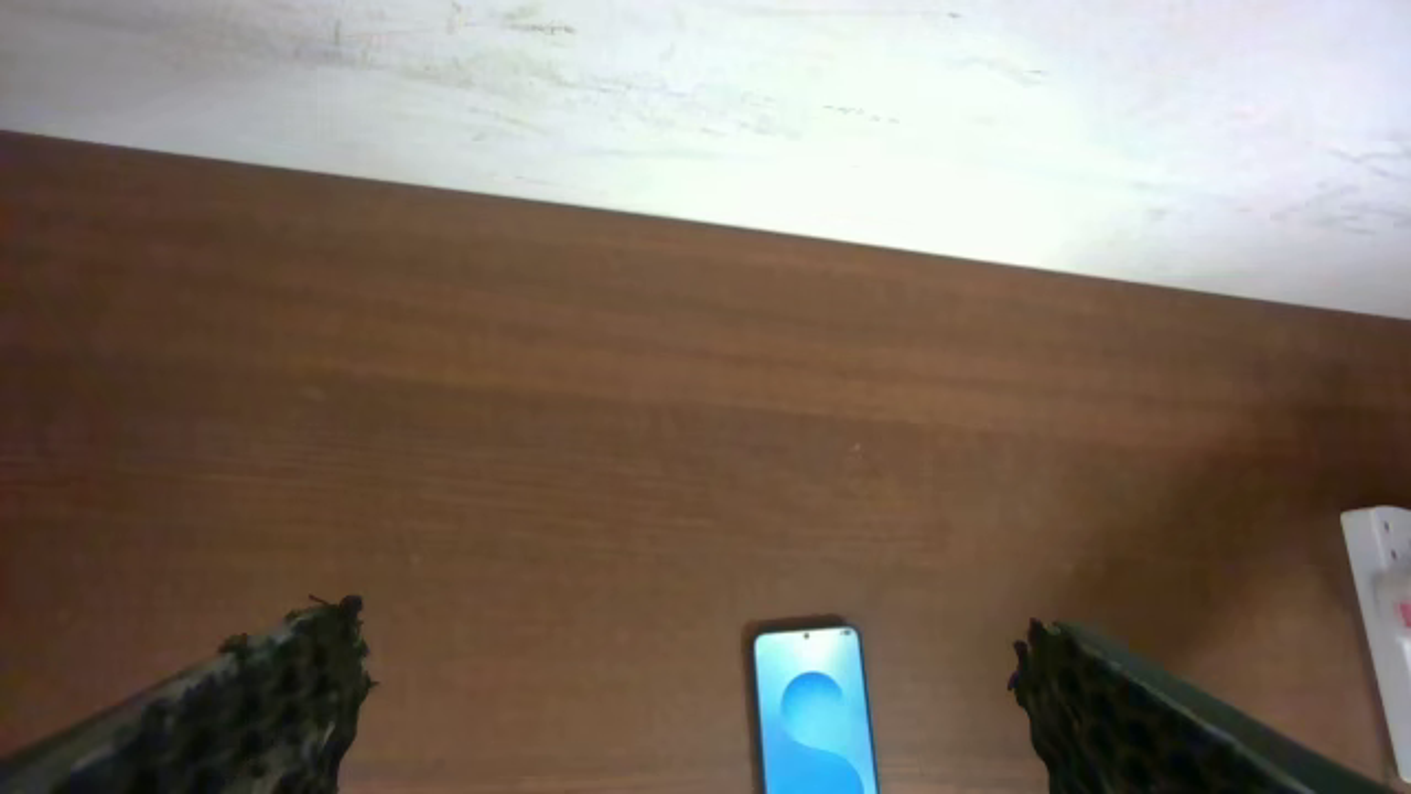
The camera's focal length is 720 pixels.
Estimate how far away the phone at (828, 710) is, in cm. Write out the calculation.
Actual size ~ 7.2 cm
Endpoints: (760, 716), (867, 708)
Apparent size = sqrt((867 - 760)**2 + (716 - 708)**2) = 107 px
Distance = focal length * actual size / apparent size = 720 * 7.2 / 107 = 48.4 cm
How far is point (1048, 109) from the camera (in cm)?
43.1
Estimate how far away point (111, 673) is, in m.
0.402
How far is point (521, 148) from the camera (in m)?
0.486
